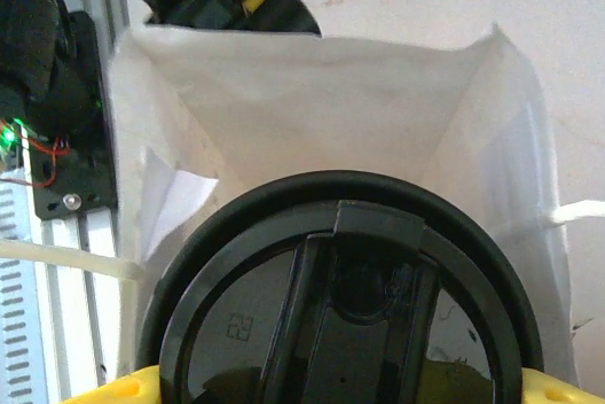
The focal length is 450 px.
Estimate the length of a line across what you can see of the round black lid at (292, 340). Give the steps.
Actual size ≈ 7.9 cm
Edges: (144, 341), (537, 339)
Size in the image = √((537 - 144)² + (341 - 339)²) = 393 px
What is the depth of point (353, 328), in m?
0.08
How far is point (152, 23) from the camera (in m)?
0.20
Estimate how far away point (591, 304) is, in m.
0.38
